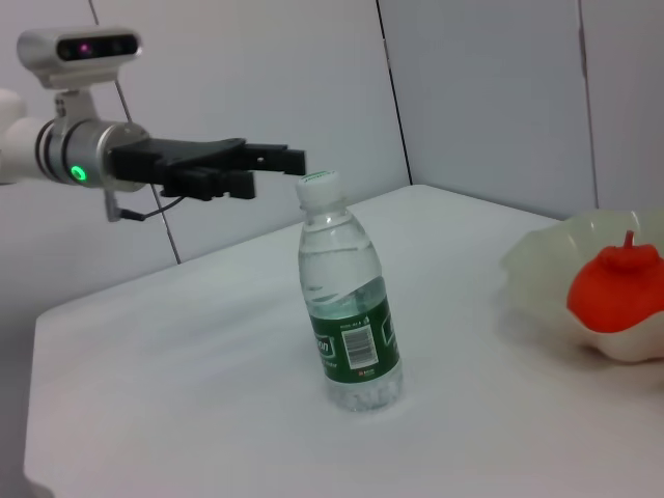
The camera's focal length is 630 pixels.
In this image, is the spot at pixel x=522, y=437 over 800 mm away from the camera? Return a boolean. false
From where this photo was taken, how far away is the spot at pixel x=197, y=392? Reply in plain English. The spot at pixel x=197, y=392 lies at roughly 565 mm from the camera.
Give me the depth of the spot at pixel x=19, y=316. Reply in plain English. The distance between the camera and the spot at pixel x=19, y=316 comes out to 857 mm.
